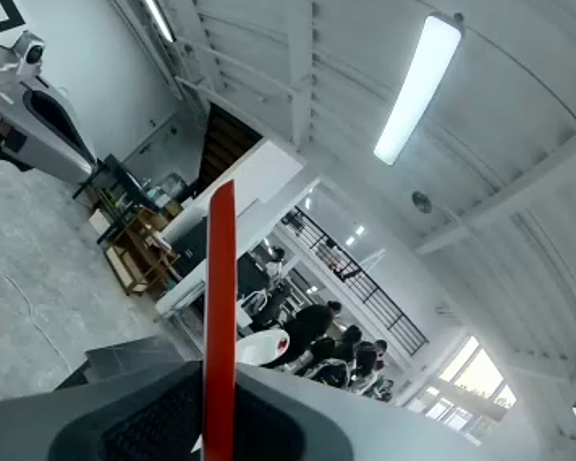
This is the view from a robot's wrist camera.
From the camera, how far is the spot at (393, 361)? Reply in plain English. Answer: The camera sees the spot at (393, 361) at a depth of 7.12 meters.
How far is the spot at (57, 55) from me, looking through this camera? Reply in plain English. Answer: The spot at (57, 55) is at a depth of 2.14 meters.
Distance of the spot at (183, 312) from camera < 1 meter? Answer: nope
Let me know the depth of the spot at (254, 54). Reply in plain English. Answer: In this image, the depth of the spot at (254, 54) is roughly 2.48 meters.
